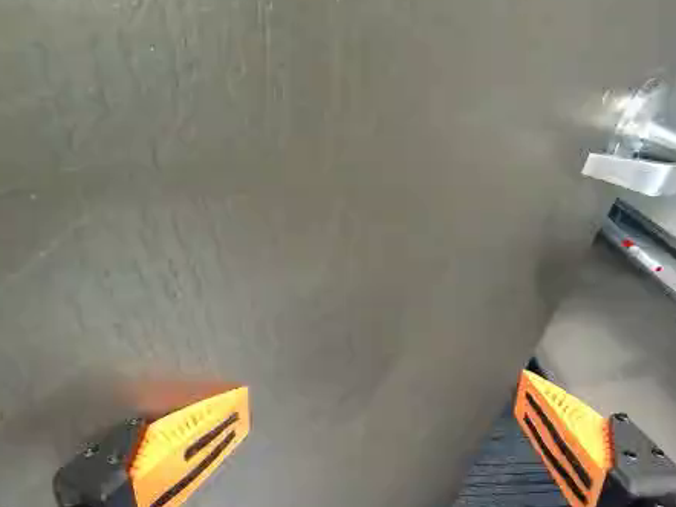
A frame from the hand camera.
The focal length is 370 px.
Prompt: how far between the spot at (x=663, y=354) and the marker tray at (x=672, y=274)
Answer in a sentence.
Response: From the spot at (x=663, y=354) to the marker tray at (x=672, y=274) it is 316 mm.

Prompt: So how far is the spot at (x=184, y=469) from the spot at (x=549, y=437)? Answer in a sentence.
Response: The estimated distance from the spot at (x=549, y=437) to the spot at (x=184, y=469) is 144 mm.

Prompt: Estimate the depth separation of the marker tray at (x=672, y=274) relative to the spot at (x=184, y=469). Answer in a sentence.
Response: The extra depth of the marker tray at (x=672, y=274) over the spot at (x=184, y=469) is 583 mm.

